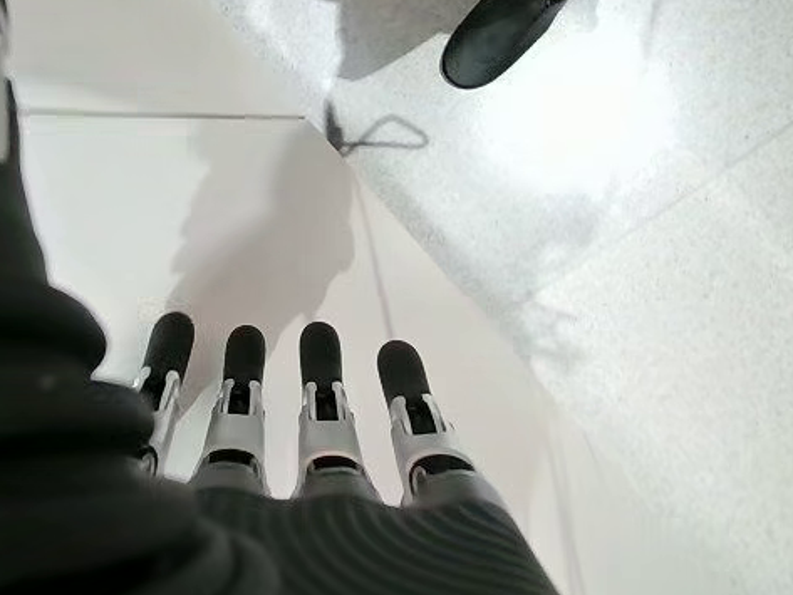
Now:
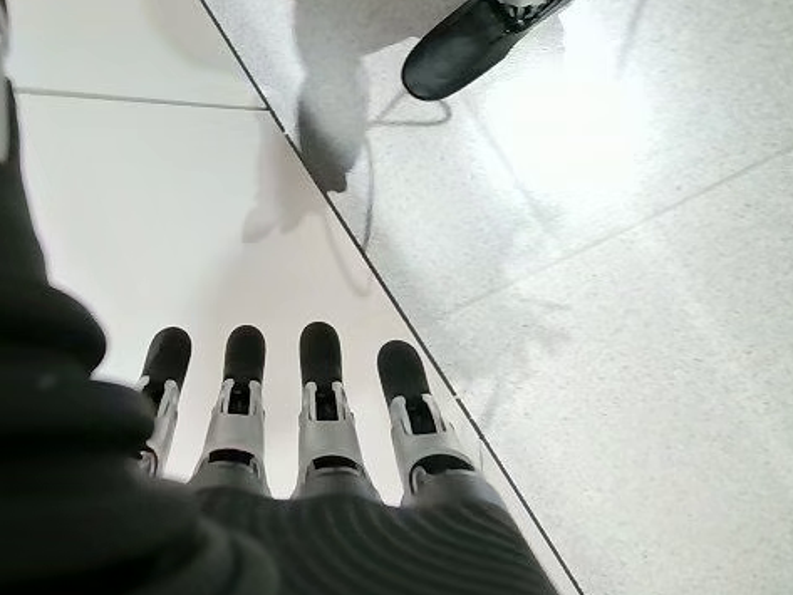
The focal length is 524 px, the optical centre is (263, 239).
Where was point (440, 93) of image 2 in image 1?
[482, 78]
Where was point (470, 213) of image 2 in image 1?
[528, 194]
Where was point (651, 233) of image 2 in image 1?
[726, 188]
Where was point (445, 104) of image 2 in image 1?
[487, 90]
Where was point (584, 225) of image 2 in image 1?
[653, 189]
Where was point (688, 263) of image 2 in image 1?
[770, 214]
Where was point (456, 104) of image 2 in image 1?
[499, 88]
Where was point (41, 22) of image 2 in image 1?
[105, 41]
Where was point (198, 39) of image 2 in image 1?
[233, 53]
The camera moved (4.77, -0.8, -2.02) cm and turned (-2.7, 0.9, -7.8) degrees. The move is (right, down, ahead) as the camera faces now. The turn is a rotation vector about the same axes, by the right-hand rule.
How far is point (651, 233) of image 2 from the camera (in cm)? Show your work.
In image 1: (726, 188)
Lens distortion: too large to triangulate
Depth ~ 54.5 cm
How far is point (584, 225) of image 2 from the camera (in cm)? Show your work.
In image 1: (653, 189)
Lens distortion: too large to triangulate
Depth ~ 56.0 cm
